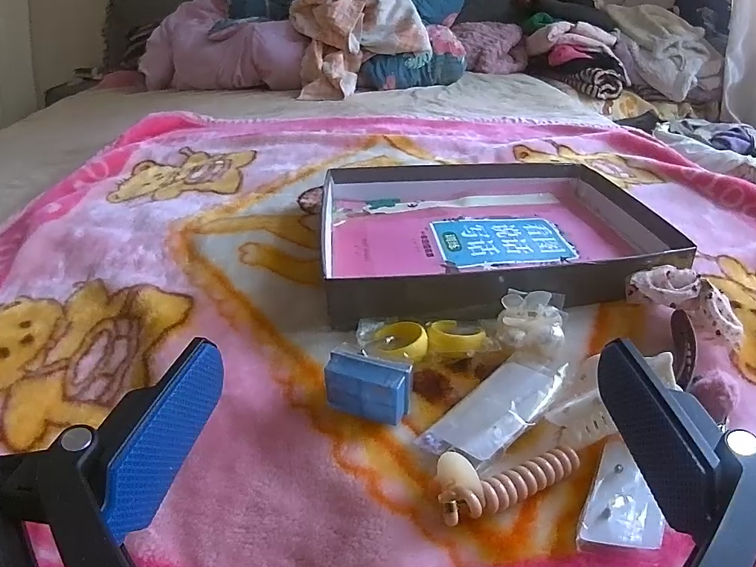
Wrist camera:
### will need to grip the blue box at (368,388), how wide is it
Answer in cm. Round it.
Around 4 cm

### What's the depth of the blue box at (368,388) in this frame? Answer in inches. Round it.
Around 9 in

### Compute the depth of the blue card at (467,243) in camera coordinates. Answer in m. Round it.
Around 0.41 m

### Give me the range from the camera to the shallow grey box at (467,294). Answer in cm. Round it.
Around 30 cm

